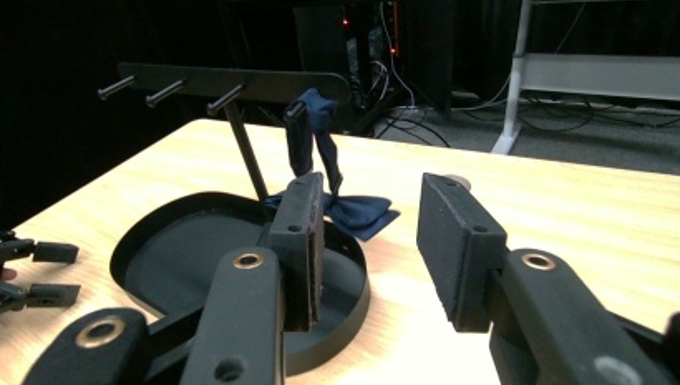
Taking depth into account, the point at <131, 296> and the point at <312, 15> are 133.0 cm apart.
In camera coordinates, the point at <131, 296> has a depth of 34.6 cm.
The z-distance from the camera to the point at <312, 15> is 140.9 cm.
